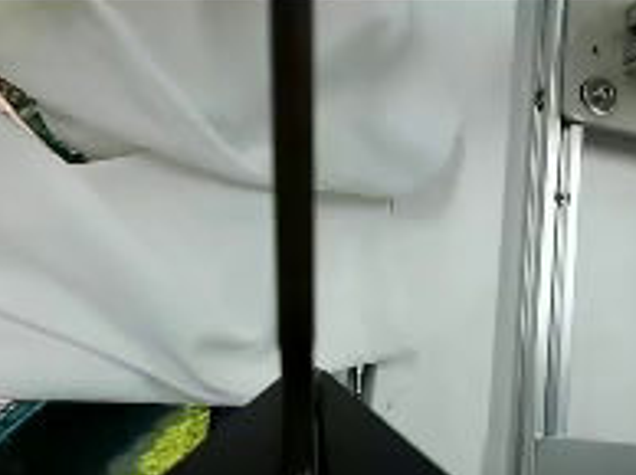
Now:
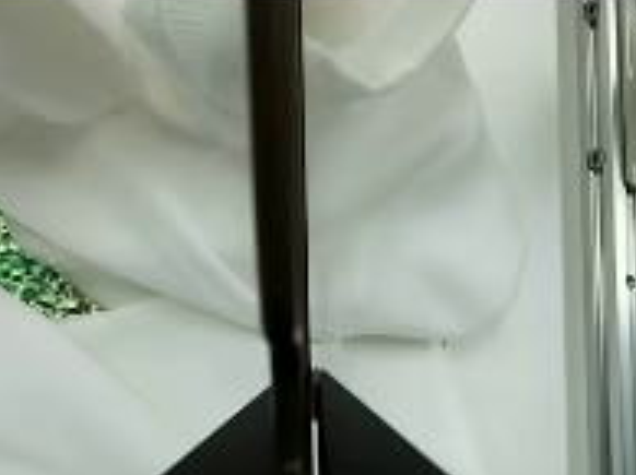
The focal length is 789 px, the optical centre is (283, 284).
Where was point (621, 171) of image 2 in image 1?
[558, 107]
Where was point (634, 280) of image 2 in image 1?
[562, 197]
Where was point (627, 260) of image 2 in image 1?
[557, 180]
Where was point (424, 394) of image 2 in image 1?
[362, 267]
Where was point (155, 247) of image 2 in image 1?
[144, 111]
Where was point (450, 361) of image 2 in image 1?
[388, 244]
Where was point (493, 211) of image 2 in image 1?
[429, 119]
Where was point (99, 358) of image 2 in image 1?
[95, 193]
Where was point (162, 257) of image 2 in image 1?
[149, 119]
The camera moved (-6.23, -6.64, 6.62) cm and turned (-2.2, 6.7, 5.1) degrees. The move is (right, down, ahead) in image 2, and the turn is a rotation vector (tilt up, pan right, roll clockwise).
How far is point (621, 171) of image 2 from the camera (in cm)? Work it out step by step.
Match in image 1: (558, 107)
Lens distortion: small
Corrected for the turn = (558, 107) rotated by (2.2, -6.7, -5.1) degrees = (443, 62)
Shift in x = 443 - 621 = -178 px
Pixels from centre = 443 - 283 = 160 px
Depth = (focal length · move right - pixels from centre · move ahead) / shift = (789 · (-6.23) - 160 · 6.62) / (-178) = (-4915.47 - 1059.2) / (-178) = -5974.67 / (-178) = 33.6 cm
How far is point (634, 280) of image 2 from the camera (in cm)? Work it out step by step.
Match in image 1: (562, 197)
Lens distortion: small
Corrected for the turn = (562, 197) rotated by (2.2, -6.7, -5.1) degrees = (453, 150)
Shift in x = 453 - 634 = -181 px
Pixels from centre = 453 - 283 = 170 px
Depth = (focal length · move right - pixels from centre · move ahead) / shift = (789 · (-6.23) - 170 · 6.62) / (-181) = (-4915.47 - 1125.4) / (-181) = -6040.87 / (-181) = 33.4 cm
